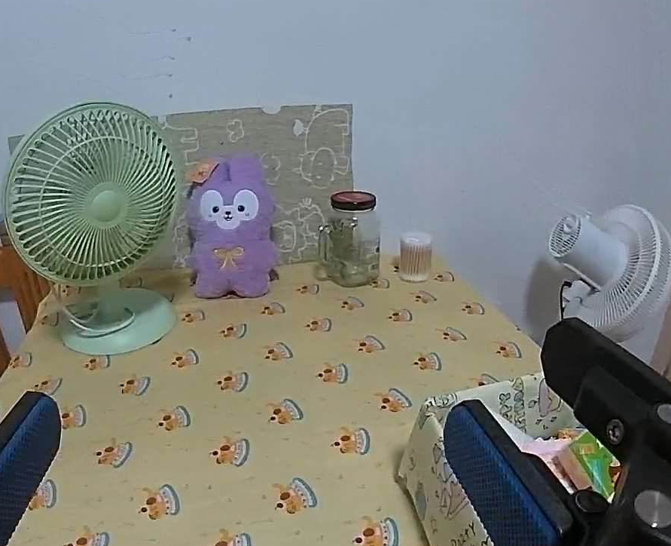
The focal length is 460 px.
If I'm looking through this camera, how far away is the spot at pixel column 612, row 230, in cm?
85 cm, roughly.
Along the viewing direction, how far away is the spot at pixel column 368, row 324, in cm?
About 64 cm.
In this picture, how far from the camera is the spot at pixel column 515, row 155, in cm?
Depth: 88 cm.
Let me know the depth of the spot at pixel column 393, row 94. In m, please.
0.77 m, roughly.
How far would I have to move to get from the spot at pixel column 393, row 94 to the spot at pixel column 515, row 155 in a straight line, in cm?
30 cm or so.
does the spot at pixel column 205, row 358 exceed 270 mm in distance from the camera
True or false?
True.
